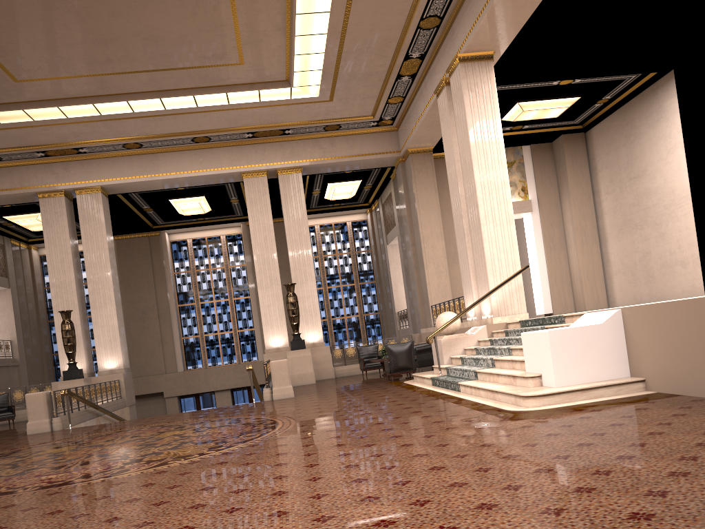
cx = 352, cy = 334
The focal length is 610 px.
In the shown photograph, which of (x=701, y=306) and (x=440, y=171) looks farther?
(x=440, y=171)

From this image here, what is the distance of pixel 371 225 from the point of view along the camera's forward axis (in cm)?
2509

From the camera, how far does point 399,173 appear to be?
61.3 ft

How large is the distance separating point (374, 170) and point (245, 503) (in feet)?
56.9

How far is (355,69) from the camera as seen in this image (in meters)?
14.2

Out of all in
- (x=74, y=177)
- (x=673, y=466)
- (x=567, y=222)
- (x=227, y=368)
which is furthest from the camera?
(x=227, y=368)

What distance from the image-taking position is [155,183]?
1782 cm

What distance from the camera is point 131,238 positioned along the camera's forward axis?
24.0 m

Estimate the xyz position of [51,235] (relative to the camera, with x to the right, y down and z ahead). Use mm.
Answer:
(-8554, -2795, 17265)

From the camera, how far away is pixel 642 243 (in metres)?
16.3

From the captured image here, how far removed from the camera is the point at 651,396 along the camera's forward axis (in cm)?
640

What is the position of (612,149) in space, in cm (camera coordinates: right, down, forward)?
(736, -522, 1718)

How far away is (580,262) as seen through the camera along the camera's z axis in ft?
59.9

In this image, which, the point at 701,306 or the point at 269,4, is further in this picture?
the point at 269,4

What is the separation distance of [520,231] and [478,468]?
70.3 ft

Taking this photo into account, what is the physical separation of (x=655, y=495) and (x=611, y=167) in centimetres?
1638

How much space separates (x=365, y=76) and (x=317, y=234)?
1111 centimetres

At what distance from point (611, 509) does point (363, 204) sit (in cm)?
2269

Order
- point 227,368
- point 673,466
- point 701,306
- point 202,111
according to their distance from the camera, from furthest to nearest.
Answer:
point 227,368 → point 202,111 → point 701,306 → point 673,466

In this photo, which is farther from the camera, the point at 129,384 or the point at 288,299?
the point at 129,384

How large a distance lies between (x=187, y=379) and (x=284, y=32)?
14802mm

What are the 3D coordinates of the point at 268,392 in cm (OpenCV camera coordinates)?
(-175, 121, 1259)

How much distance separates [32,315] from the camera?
23076 mm
